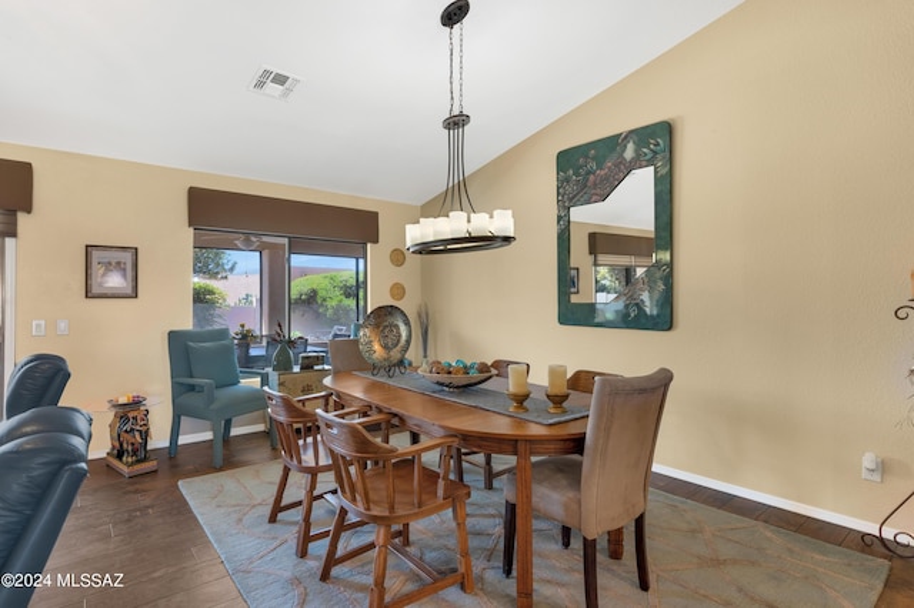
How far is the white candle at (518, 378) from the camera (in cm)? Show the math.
Opposite edges: (517, 363), (518, 394)
Physical span ~ 14.2 cm
Apparent span = sqrt((518 - 517)**2 + (394 - 363)**2) = 31 px
Focal length ~ 480 px
Depth = focal length * physical span / apparent span = 480 * 14.2 / 31 = 219.9 cm
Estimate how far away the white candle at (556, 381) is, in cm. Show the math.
Opposite edges: (557, 364), (557, 394)
Physical span ~ 13.9 cm
Apparent span = 394 - 364 = 30 px
Depth = focal length * physical span / apparent span = 480 * 13.9 / 30 = 222.4 cm
